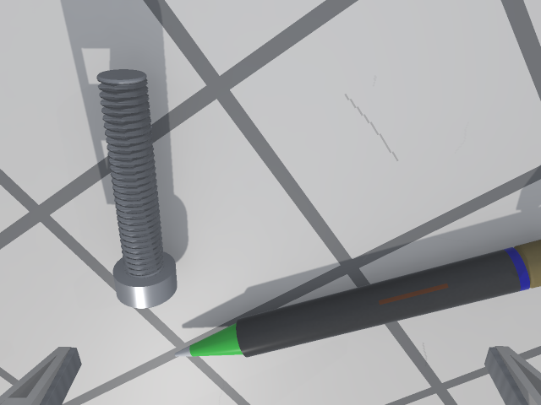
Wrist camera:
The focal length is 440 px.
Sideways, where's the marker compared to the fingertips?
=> right: 2.5 cm
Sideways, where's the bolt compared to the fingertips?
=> left: 3.2 cm
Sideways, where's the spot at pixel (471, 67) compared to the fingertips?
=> right: 4.0 cm
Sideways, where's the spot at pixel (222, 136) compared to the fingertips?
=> left: 1.4 cm
